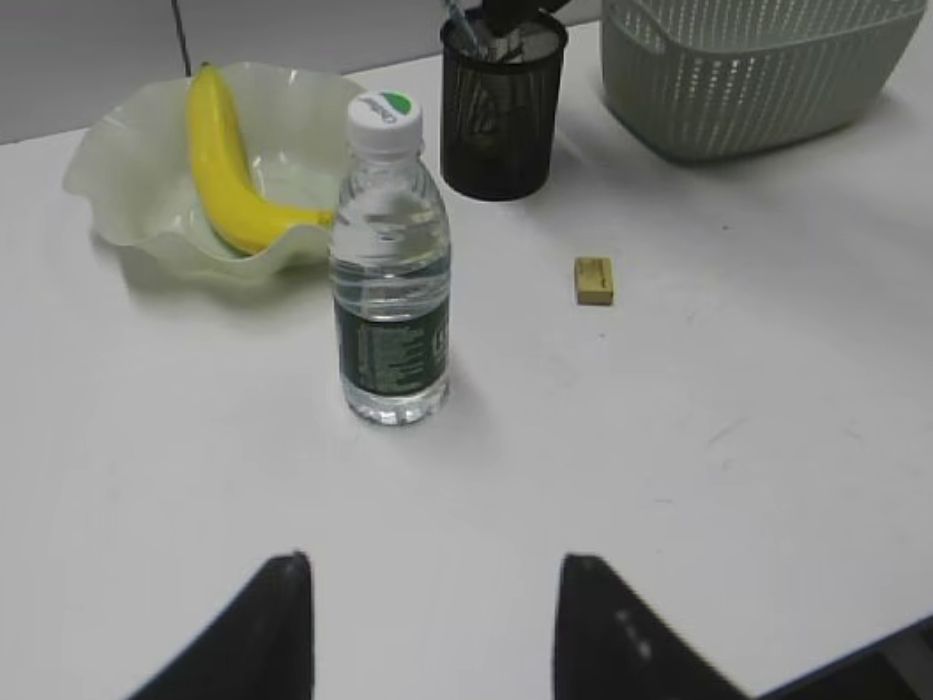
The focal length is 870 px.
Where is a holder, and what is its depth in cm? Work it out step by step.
Location: (500, 106)
Endpoints: (504, 38), (504, 200)
Apparent span = 200 - 38 = 162 px
Real span ≈ 10.4 cm
Depth = focal length * real span / apparent span = 870 * 10.4 / 162 = 55.9 cm
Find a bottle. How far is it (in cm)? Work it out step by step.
Location: (391, 283)
Endpoints: (329, 258), (451, 258)
Apparent span = 451 - 329 = 122 px
Real span ≈ 5.5 cm
Depth = focal length * real span / apparent span = 870 * 5.5 / 122 = 39.2 cm
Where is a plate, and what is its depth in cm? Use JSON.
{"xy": [138, 177], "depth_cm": 58.2}
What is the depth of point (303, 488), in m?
0.43
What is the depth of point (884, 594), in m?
0.39
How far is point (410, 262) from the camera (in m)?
0.38
